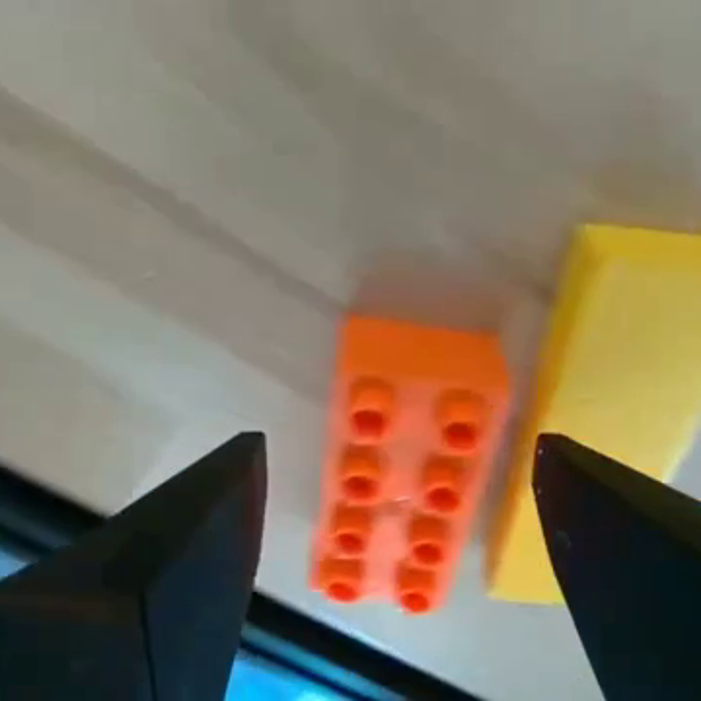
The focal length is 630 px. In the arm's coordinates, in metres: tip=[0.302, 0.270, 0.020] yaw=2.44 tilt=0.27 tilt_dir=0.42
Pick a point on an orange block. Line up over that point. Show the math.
Orange block: at (405, 485)
Going straight down, the gripper lands at: (408, 448)
Gap right in the picture ≈ 0.000 m
Gap up in the picture ≈ -0.009 m
Picture right, in the arm's axes = (cos(yaw), sin(yaw)) = (cos(2.44), sin(2.44)) = (-0.764, 0.645)
Picture up, in the arm's axes = (-sin(yaw), cos(yaw)) = (-0.645, -0.764)
Move = gap right * picture right + gap up * picture up = 0.000 * (-0.764, 0.645) + (-0.009) * (-0.645, -0.764) = (0.006, 0.007) m
Goal = tip + move = (0.302, 0.270) + (0.006, 0.007) = (0.308, 0.277) m
Length of the move = sqrt(0.006^2 + 0.007^2) = 0.009 m
Lined up to begin with (within 0.02 m)? 0.009 < 0.02, so yes
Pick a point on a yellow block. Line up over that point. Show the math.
Yellow block: at (624, 398)
Going straight down, the gripper lands at: (408, 448)
Gap right in the picture ≈ 0.036 m
Gap up in the picture ≈ 0.009 m
Picture right, in the arm's axes = (cos(yaw), sin(yaw)) = (cos(2.44), sin(2.44)) = (-0.764, 0.645)
Picture up, in the arm's axes = (-sin(yaw), cos(yaw)) = (-0.645, -0.764)
Move = gap right * picture right + gap up * picture up = 0.036 * (-0.764, 0.645) + 0.009 * (-0.645, -0.764) = (-0.033, 0.016) m
Goal = tip + move = (0.302, 0.270) + (-0.033, 0.016) = (0.269, 0.286) m
Length of the move = sqrt((-0.033)^2 + 0.016^2) = 0.037 m
Lined up to begin with (within 0.02 m)? 0.037 >= 0.02, so no
